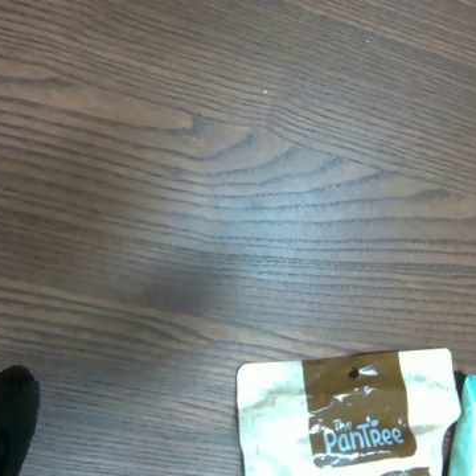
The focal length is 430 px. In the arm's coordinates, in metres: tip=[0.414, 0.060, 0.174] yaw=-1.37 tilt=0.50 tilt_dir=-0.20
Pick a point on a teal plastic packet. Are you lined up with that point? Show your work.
Teal plastic packet: at (472, 451)
Spot straight below the gripper: (196, 293)
Error right in the picture ≈ 0.188 m
Error up in the picture ≈ -0.112 m
Picture right, in the arm's axes = (cos(yaw), sin(yaw)) = (cos(-1.37), sin(-1.37)) = (0.199, -0.980)
Picture up, in the arm's axes = (-sin(yaw), cos(yaw)) = (0.980, 0.199)
Move = error right × picture right + error up × picture up = 0.188 × (0.199, -0.980) + (-0.112) × (0.980, 0.199) = (-0.072, -0.207) m
Target = tip + move = (0.414, 0.060) + (-0.072, -0.207) = (0.342, -0.147) m
Distance to move = √((-0.072)² + (-0.207)²) = 0.219 m
Lined up (within 0.02 m)? 0.219 ≥ 0.02, so no
